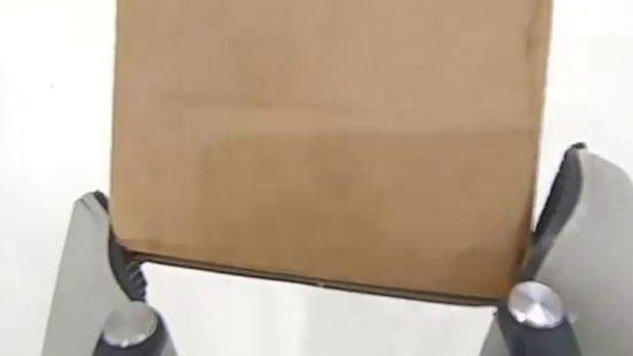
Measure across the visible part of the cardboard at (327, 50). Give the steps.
Actual size: about 7.4 cm
Edge pixels: (118, 39), (544, 62)
Size in pixels = sqrt((544 - 118)^2 + (62 - 39)^2) = 427 px
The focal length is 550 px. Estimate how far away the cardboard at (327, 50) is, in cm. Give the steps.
Distance from the camera = focal length * actual size / size in pixels = 550 * 7.4 / 427 = 9.5 cm
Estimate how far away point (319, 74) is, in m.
0.092
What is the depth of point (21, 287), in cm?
28.6
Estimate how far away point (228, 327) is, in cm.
26.4
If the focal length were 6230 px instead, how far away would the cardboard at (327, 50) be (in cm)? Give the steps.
Distance from the camera = focal length * actual size / size in pixels = 6230 * 7.4 / 427 = 108.0 cm
